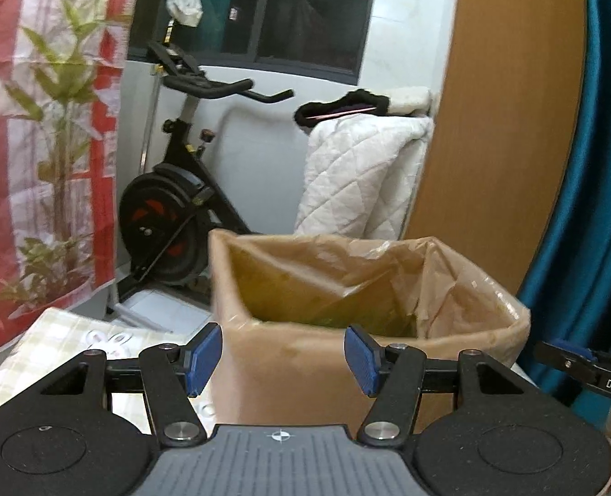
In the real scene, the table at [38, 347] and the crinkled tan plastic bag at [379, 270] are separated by 50.8 cm, point to point.
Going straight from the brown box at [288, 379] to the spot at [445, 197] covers 58.2 cm.
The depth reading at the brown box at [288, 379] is 19.8 cm.
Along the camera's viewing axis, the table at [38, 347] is 37.3 cm out.
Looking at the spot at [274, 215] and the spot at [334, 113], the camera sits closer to the spot at [334, 113].
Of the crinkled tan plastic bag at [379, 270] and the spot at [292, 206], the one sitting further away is the spot at [292, 206].
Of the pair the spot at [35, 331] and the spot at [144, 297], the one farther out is the spot at [144, 297].
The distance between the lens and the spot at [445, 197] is 65.9 cm.
